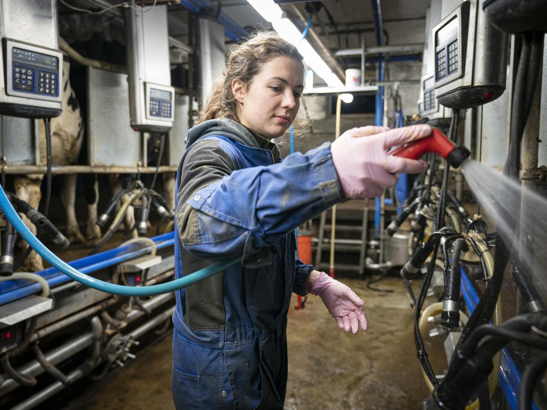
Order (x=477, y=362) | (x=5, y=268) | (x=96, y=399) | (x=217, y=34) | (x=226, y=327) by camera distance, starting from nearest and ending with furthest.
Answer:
(x=477, y=362)
(x=226, y=327)
(x=5, y=268)
(x=96, y=399)
(x=217, y=34)

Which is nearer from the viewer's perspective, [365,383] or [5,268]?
[5,268]

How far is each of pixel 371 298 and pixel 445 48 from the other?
11.8 feet

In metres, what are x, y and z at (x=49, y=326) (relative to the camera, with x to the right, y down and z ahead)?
(-1.38, 0.75, 2.63)

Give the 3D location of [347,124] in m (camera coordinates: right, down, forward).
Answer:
(1.45, -1.57, 8.29)

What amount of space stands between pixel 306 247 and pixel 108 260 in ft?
7.02

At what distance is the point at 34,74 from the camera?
238cm

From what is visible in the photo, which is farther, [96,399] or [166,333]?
[166,333]

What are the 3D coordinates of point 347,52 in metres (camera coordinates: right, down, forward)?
(1.02, -2.09, 5.79)

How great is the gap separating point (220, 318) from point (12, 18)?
2.14m

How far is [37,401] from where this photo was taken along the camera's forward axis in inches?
97.4

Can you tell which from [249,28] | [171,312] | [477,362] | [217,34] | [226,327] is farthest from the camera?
[249,28]

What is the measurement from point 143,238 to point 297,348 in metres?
1.61

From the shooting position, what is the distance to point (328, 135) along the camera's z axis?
28.0ft

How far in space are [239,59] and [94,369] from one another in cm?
279

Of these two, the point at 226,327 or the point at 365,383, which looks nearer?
the point at 226,327

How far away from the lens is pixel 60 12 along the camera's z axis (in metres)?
4.34

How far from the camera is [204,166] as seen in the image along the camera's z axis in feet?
3.29

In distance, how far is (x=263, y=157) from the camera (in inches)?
52.5

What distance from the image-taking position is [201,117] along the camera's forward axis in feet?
5.36

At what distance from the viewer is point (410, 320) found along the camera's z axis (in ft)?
13.9

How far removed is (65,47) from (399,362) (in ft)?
12.8

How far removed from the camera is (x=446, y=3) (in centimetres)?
206
